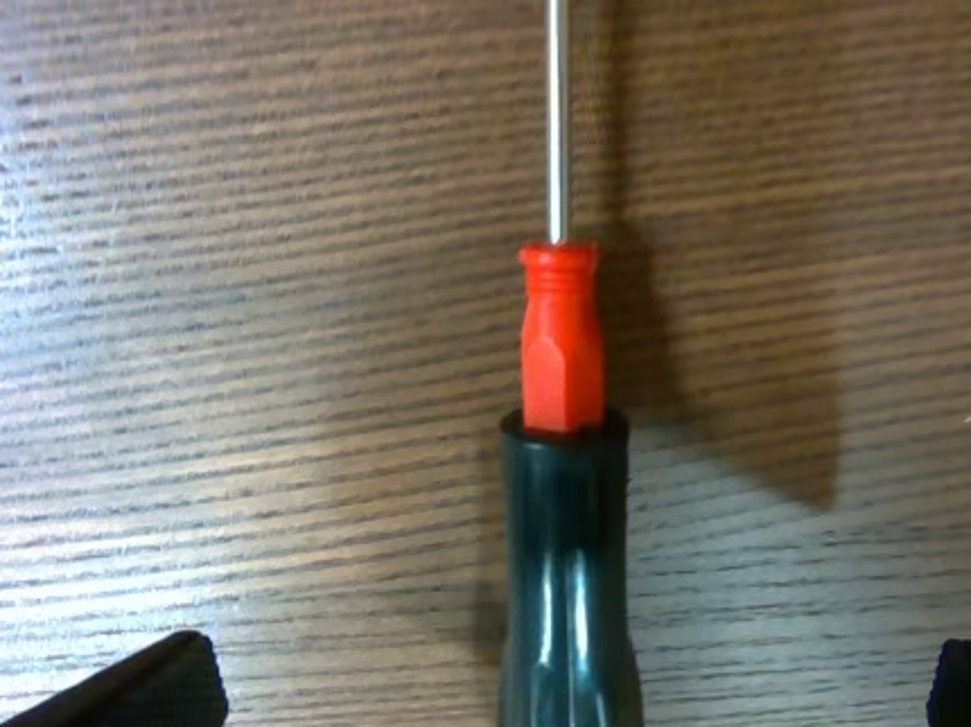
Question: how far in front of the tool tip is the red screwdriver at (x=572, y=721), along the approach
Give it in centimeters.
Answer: 0.7 cm

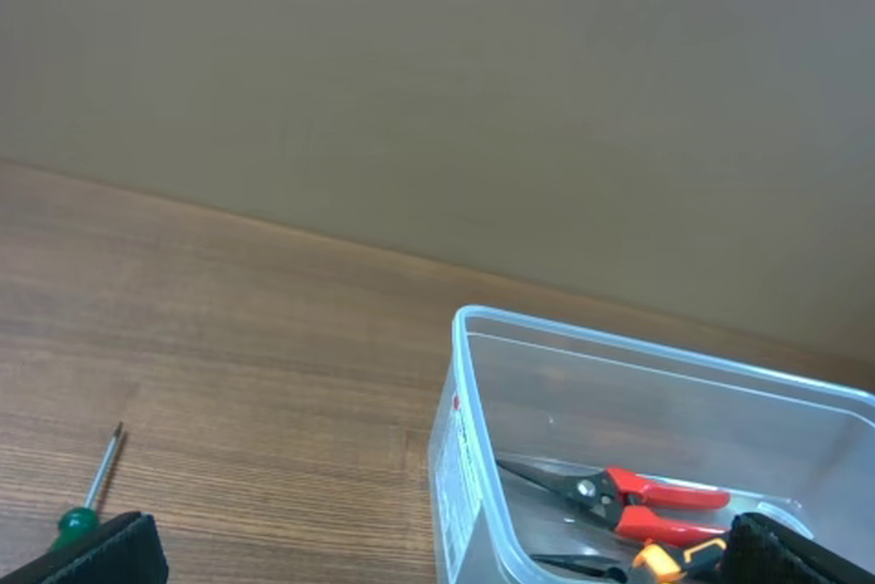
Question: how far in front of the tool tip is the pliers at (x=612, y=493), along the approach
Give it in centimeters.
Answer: 21.6 cm

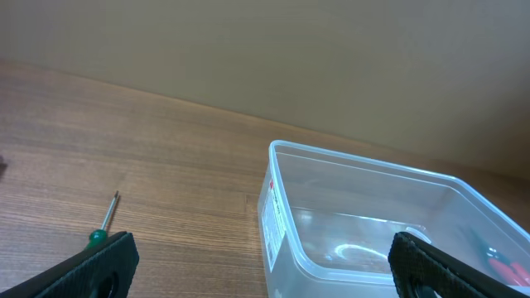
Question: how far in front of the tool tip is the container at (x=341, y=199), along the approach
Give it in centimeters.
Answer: 24.9 cm

